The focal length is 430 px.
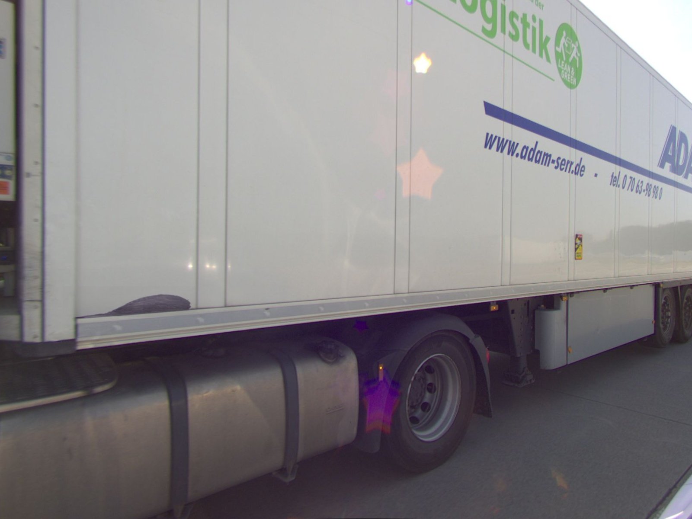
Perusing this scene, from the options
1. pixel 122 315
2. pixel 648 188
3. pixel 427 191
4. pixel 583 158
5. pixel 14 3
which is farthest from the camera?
pixel 648 188

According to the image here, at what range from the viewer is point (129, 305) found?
1734mm

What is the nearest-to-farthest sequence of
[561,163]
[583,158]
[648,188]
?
[561,163], [583,158], [648,188]

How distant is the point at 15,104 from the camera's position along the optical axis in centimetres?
157

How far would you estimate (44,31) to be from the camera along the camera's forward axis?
1618 mm

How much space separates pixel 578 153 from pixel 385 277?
9.39 feet

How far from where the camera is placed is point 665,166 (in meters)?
6.01

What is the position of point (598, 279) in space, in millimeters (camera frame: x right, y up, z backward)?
(2799, -215, -4609)

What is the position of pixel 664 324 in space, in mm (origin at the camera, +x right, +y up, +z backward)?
(4796, -945, -6240)

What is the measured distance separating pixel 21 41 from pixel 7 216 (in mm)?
603

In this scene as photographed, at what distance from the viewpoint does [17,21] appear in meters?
1.58

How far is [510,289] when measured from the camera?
131 inches

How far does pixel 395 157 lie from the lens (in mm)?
2662

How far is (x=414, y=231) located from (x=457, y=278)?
547 millimetres

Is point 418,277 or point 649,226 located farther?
point 649,226

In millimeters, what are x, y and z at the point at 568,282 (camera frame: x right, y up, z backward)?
(2189, -220, -4117)

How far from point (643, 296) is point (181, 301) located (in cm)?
609

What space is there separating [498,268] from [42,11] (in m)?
3.04

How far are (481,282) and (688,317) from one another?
6.19 metres

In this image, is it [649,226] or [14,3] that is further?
[649,226]

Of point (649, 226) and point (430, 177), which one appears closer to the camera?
point (430, 177)

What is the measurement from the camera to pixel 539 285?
375 centimetres

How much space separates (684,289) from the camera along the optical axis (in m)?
7.07
